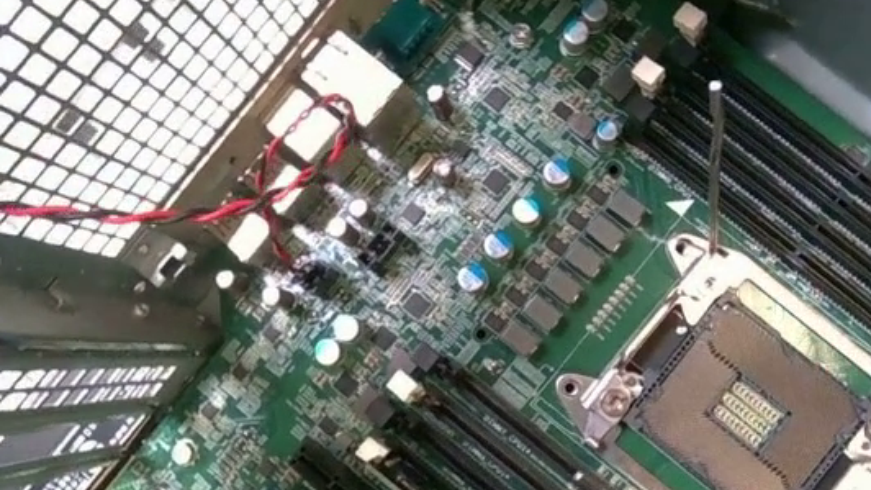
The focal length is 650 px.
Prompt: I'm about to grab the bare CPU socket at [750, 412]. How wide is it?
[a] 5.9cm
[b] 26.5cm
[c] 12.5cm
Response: a

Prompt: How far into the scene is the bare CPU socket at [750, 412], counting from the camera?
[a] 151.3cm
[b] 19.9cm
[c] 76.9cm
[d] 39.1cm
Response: b

